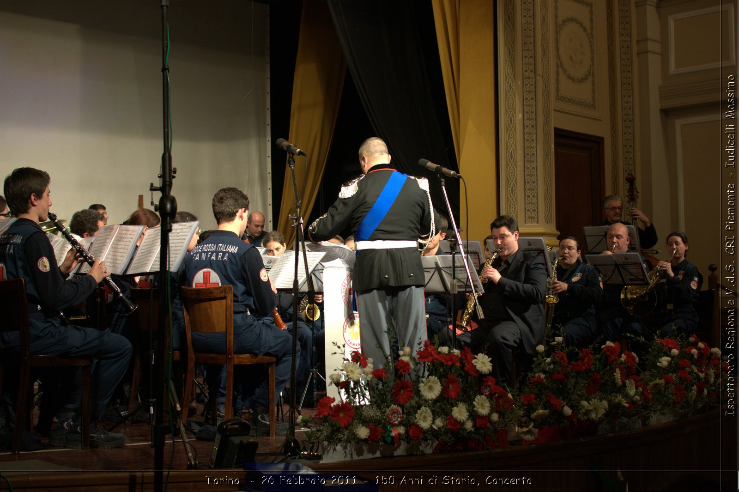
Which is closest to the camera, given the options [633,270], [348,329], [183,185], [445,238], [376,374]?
[376,374]

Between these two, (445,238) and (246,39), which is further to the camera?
(246,39)

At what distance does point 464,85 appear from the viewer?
752 centimetres

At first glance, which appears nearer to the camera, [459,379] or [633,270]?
[459,379]

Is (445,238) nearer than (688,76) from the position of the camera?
Yes

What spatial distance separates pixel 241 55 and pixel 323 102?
1252 mm

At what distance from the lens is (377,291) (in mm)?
4344

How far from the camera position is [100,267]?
154 inches

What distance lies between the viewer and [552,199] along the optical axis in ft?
25.1

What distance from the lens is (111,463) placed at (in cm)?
338

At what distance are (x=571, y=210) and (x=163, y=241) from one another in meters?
6.56

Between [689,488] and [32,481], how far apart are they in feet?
8.02

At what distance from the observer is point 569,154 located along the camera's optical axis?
850cm

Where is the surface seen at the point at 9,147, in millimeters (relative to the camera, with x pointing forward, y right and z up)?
(7184, -3714, 1015)

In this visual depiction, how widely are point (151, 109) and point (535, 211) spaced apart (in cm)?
454

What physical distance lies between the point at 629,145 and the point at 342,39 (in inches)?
166

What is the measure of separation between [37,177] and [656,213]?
25.5 feet

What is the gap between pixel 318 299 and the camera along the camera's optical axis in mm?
5871

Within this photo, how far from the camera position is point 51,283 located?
3.74 metres

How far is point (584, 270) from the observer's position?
19.5 feet

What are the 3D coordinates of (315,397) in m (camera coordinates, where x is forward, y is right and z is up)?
(5.50, -0.42, -1.20)

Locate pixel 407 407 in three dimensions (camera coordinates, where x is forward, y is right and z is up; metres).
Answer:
(3.34, 0.18, -0.77)

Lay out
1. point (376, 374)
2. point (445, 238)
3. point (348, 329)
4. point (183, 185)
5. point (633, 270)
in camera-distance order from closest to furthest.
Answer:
point (376, 374), point (348, 329), point (633, 270), point (445, 238), point (183, 185)
